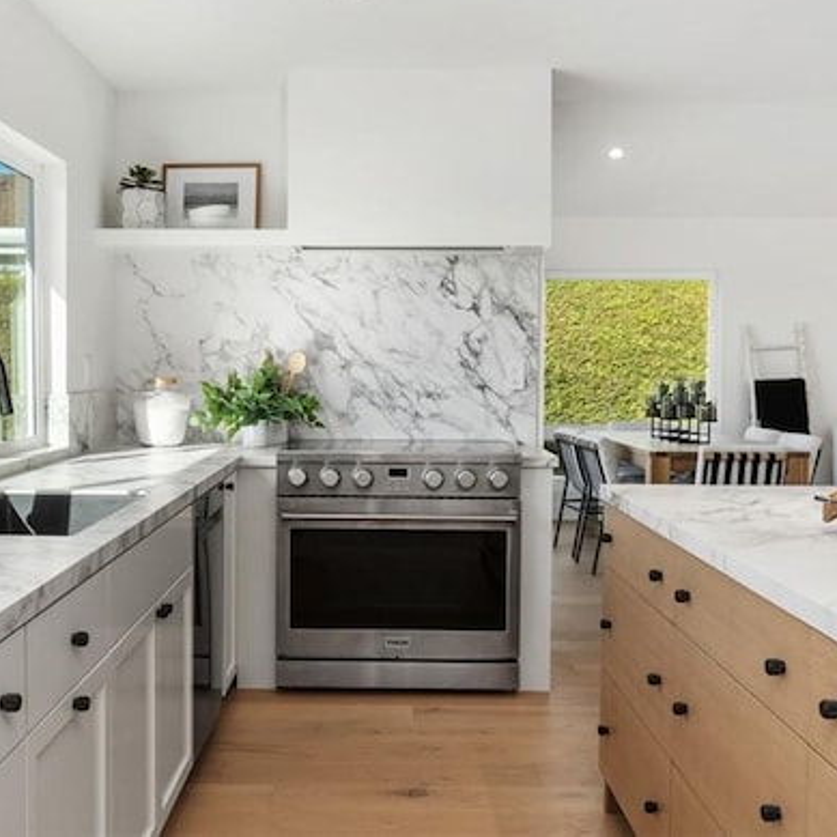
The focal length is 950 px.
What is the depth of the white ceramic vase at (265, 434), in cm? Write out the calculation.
Opposite edges: (235, 434), (288, 434)
Physical span ≈ 21.1 cm
Span in pixels = 288 - 235 = 53 px
Depth = focal length × physical span / span in pixels = 950 × 21.1 / 53 = 378.2 cm
